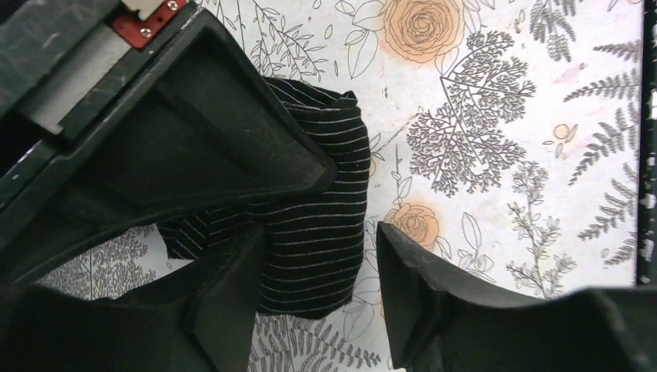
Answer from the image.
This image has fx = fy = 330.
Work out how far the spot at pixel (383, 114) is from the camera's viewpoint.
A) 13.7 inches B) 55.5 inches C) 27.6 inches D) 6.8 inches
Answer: D
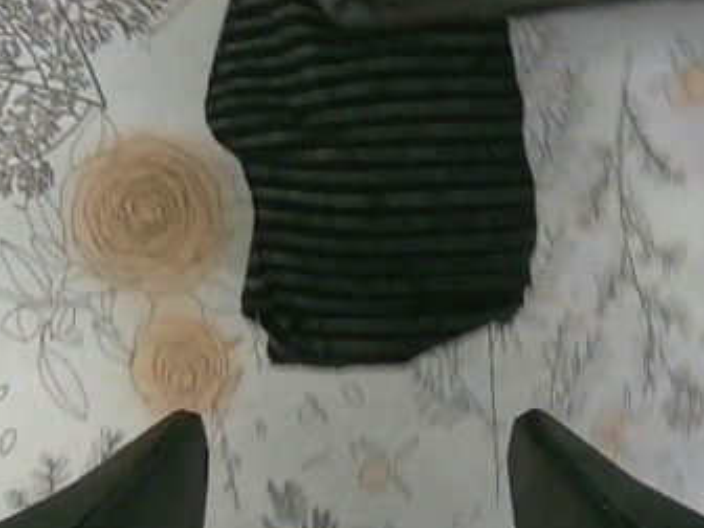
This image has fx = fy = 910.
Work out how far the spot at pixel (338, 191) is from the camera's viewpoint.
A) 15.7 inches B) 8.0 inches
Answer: B
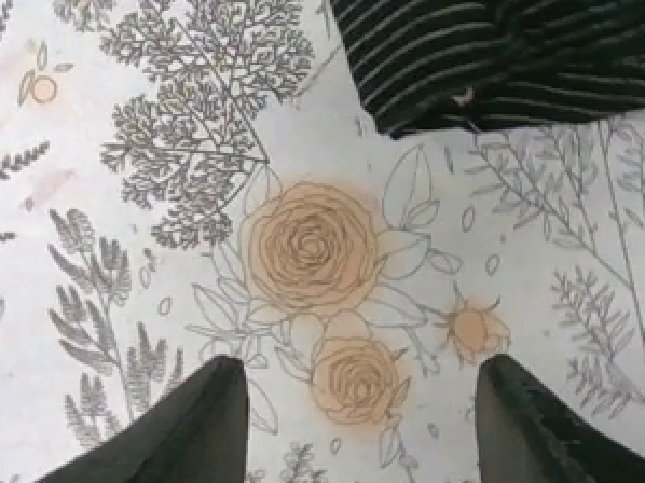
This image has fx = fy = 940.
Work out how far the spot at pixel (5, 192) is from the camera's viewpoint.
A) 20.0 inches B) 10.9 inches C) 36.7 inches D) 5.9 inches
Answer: B
